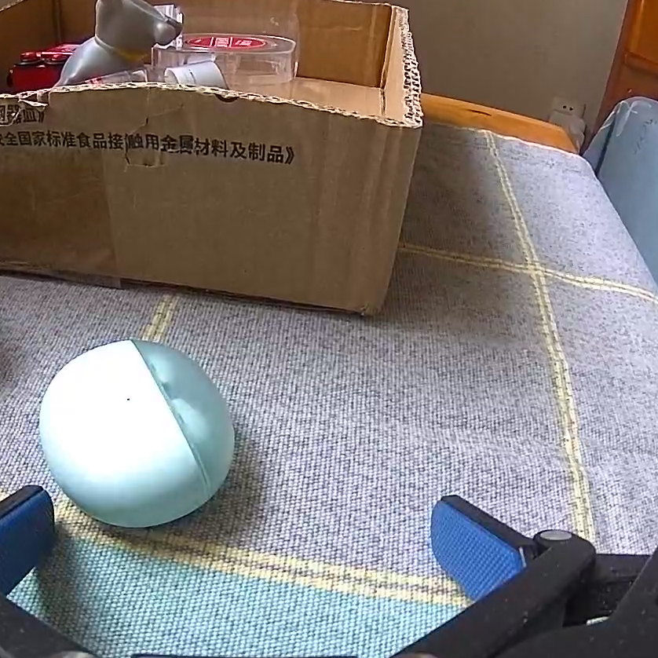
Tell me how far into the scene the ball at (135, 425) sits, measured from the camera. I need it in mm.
Looks like 144 millimetres.

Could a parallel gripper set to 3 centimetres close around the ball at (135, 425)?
No.

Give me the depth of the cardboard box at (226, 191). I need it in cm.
The depth is 17.9 centimetres.

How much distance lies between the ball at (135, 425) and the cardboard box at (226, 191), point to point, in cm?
Just about 8.1 centimetres.

